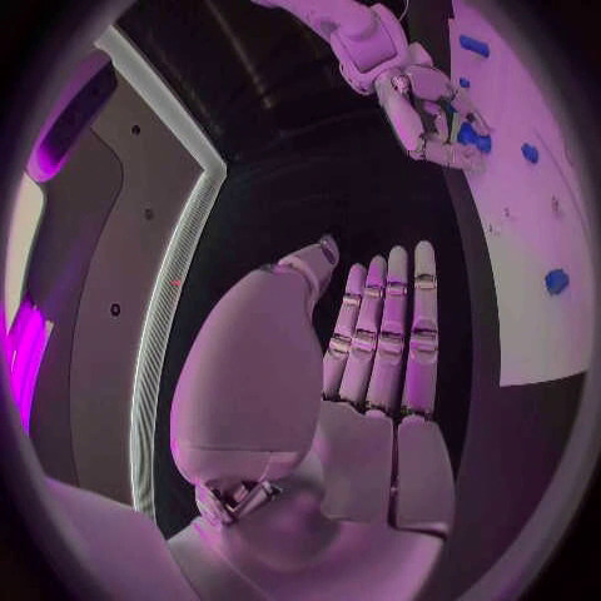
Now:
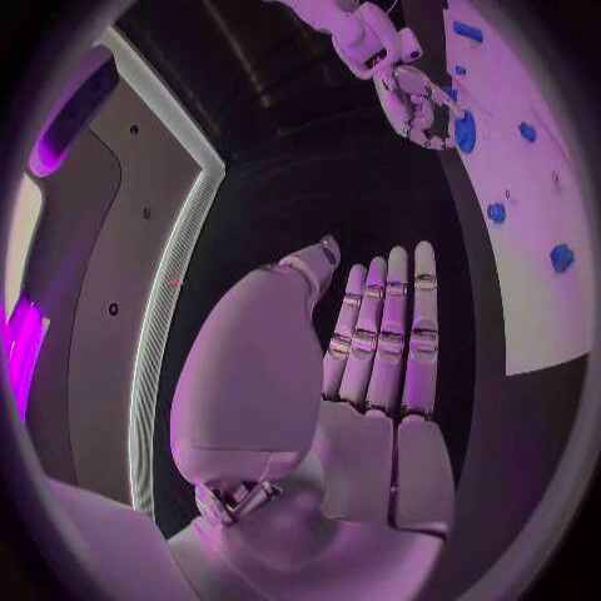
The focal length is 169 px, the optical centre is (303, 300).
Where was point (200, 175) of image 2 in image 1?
[202, 176]
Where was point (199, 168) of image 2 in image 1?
[201, 169]
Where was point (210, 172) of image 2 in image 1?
[212, 173]
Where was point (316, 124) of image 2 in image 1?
[317, 126]
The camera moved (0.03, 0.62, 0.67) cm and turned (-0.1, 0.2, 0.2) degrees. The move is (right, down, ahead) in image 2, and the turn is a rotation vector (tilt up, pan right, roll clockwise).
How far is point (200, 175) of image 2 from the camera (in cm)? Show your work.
Match in image 1: (202, 176)
Lens distortion: too large to triangulate
Estimated depth ≈ 122.4 cm
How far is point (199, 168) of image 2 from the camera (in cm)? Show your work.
Match in image 1: (201, 169)
Lens distortion: too large to triangulate
Estimated depth ≈ 120.3 cm
